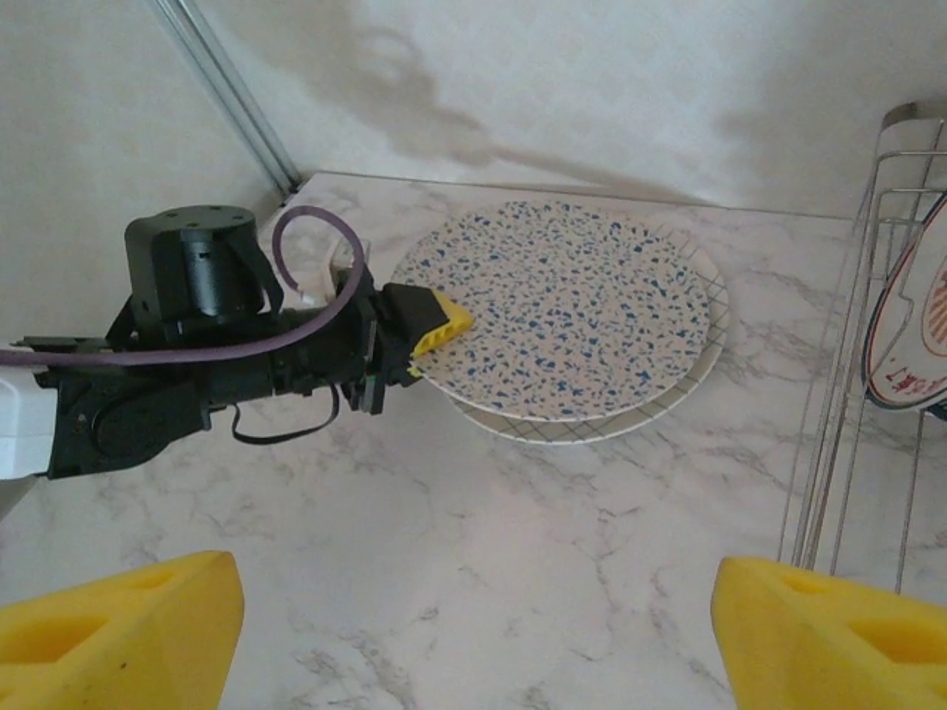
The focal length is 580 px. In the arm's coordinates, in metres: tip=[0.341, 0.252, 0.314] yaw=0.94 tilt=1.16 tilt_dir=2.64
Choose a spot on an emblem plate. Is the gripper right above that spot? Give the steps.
Emblem plate: at (910, 326)
Where the gripper would land: below the image
Error right in the image: about 0.214 m
Error up in the image: about 0.223 m
Image right, in the arm's axes = (cos(yaw), sin(yaw)) = (cos(0.94), sin(0.94)) = (0.590, 0.808)
Image up, in the arm's axes = (-sin(yaw), cos(yaw)) = (-0.808, 0.590)
Move = error right * image right + error up * image up = 0.214 * (0.590, 0.808) + 0.223 * (-0.808, 0.590) = (-0.054, 0.304) m
Goal = tip + move = (0.341, 0.252) + (-0.054, 0.304) = (0.287, 0.556) m
Length of the move = sqrt((-0.054)^2 + 0.304^2) = 0.309 m
Lined up (within 0.02 m)? 0.309 >= 0.02, so no
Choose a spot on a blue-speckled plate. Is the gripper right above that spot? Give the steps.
Blue-speckled plate: at (570, 303)
Where the gripper would land: below the image
Error right in the image: about 0.005 m
Error up in the image: about 0.311 m
Image right, in the arm's axes = (cos(yaw), sin(yaw)) = (cos(0.94), sin(0.94)) = (0.590, 0.808)
Image up, in the arm's axes = (-sin(yaw), cos(yaw)) = (-0.808, 0.590)
Move = error right * image right + error up * image up = 0.005 * (0.590, 0.808) + 0.311 * (-0.808, 0.590) = (-0.248, 0.188) m
Goal = tip + move = (0.341, 0.252) + (-0.248, 0.188) = (0.093, 0.440) m
Length of the move = sqrt((-0.248)^2 + 0.188^2) = 0.311 m
Lined up (within 0.02 m)? 0.311 >= 0.02, so no
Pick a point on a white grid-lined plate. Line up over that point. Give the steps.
White grid-lined plate: at (592, 422)
Where the gripper would land: below the image
Error right in the image: about 0.007 m
Error up in the image: about 0.213 m
Image right, in the arm's axes = (cos(yaw), sin(yaw)) = (cos(0.94), sin(0.94)) = (0.590, 0.808)
Image up, in the arm's axes = (-sin(yaw), cos(yaw)) = (-0.808, 0.590)
Move = error right * image right + error up * image up = 0.007 * (0.590, 0.808) + 0.213 * (-0.808, 0.590) = (-0.168, 0.131) m
Goal = tip + move = (0.341, 0.252) + (-0.168, 0.131) = (0.173, 0.383) m
Length of the move = sqrt((-0.168)^2 + 0.131^2) = 0.213 m
Lined up before moving (within 0.02 m)? 0.213 >= 0.02, so no
